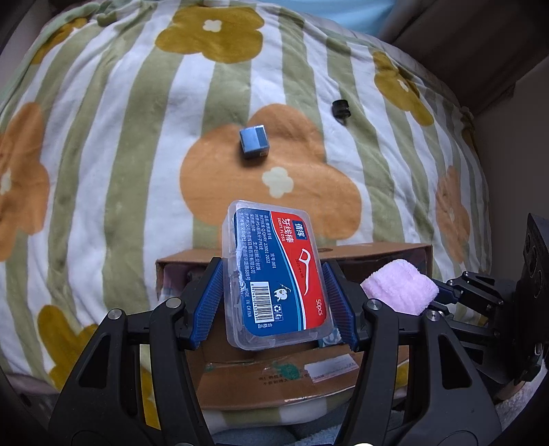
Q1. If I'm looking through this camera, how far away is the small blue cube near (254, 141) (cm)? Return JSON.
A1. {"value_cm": 30.6}

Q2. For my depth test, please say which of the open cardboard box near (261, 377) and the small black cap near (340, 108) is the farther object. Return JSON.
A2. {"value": "small black cap"}

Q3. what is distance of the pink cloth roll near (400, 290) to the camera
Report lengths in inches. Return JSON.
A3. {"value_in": 5.5}

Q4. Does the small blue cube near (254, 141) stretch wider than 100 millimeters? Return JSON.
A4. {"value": false}

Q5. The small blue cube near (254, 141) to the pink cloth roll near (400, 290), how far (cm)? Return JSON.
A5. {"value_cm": 27.3}

